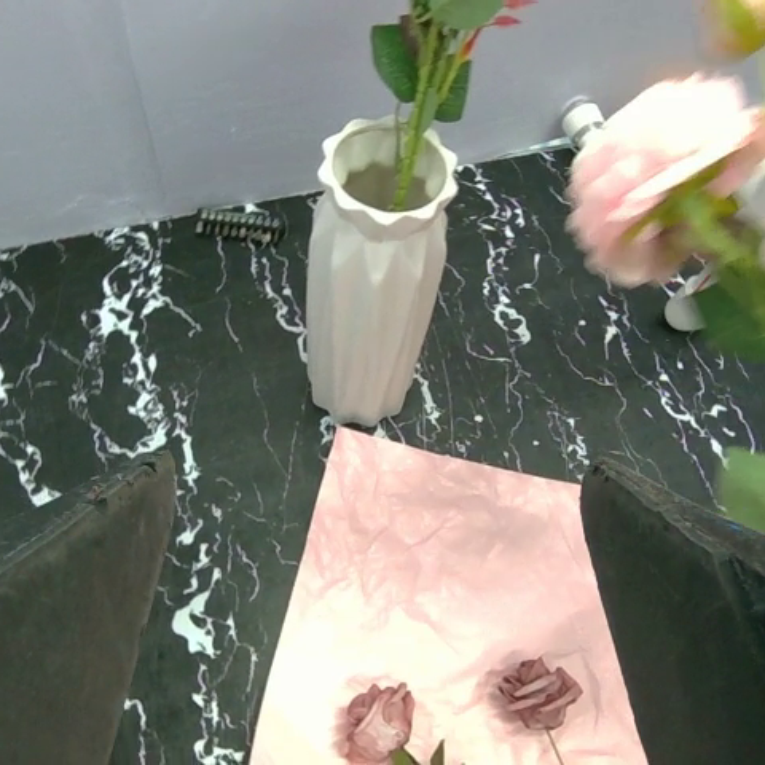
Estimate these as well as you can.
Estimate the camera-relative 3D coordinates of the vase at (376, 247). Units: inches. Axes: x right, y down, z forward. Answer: (-0.2, -2.8, 13.9)
